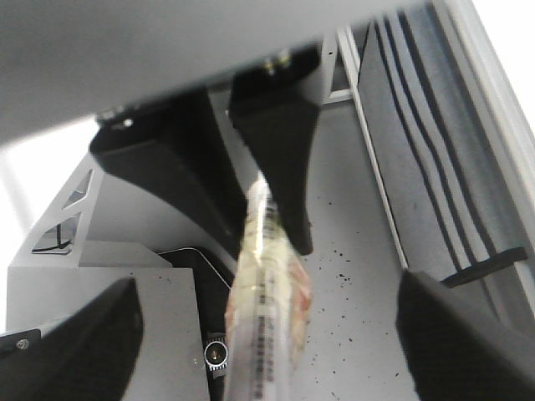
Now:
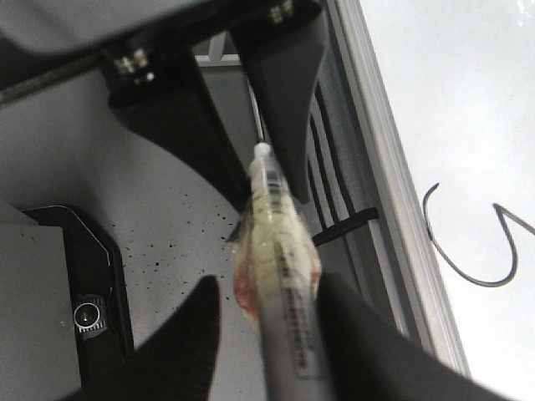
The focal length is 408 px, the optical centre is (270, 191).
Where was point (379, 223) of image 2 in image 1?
[528, 264]
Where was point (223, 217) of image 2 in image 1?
[340, 254]
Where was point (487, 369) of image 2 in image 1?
out of view
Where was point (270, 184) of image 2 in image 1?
moved
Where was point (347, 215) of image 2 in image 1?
[487, 256]
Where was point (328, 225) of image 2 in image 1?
[463, 267]
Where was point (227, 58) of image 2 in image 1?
[335, 94]
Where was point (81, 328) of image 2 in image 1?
[211, 366]
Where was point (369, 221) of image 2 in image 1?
[516, 263]
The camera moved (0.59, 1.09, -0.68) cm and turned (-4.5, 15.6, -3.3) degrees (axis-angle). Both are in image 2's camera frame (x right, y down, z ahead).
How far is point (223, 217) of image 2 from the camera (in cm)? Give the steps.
In image 1: (340, 254)
Lens distortion: small
With the camera's turn undone = (340, 254) rotated by (4.5, -15.6, 3.3) degrees = (225, 222)
Disparity in y = 222 - 217 = 5 px, too small to triangulate
Depth by eye ≈ 111.3 cm
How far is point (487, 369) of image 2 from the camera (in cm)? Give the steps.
In image 1: out of view, so can't triangulate
Depth by eye ≈ 26.3 cm
